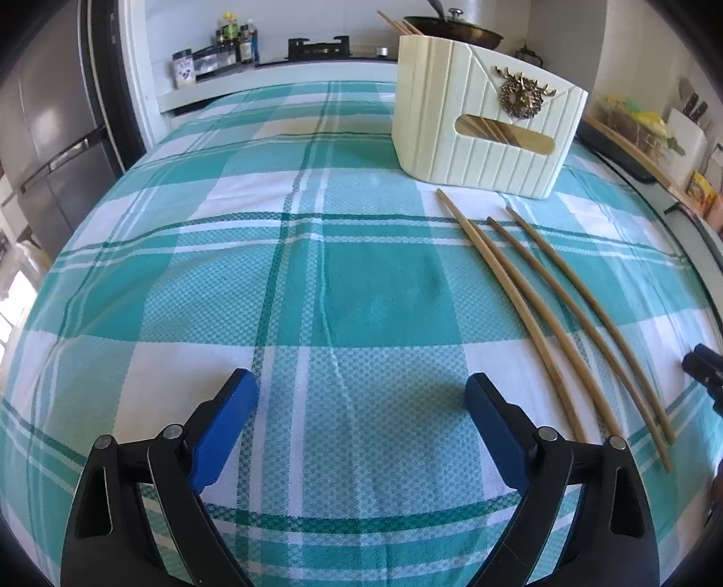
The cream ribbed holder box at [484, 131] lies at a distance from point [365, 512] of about 24.7 centimeters.
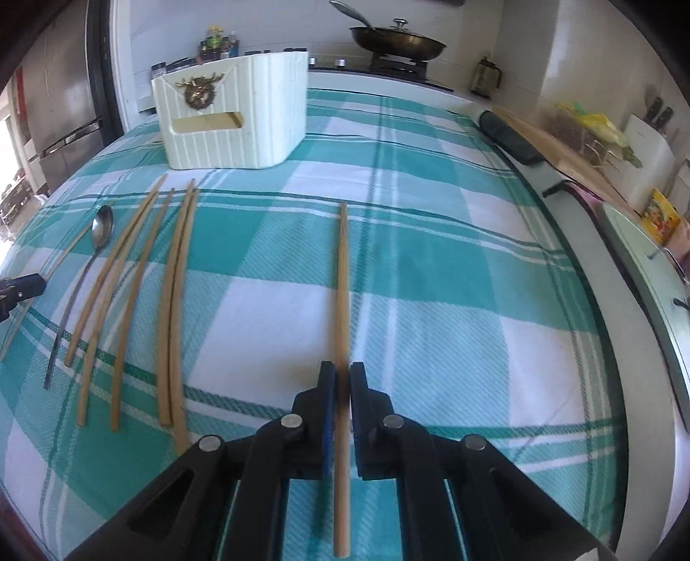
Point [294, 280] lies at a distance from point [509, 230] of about 21.0 centimeters.
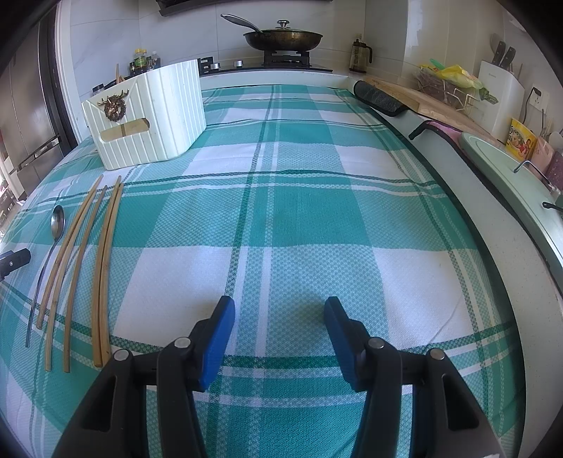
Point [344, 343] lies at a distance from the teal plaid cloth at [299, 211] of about 11.7 centimeters.
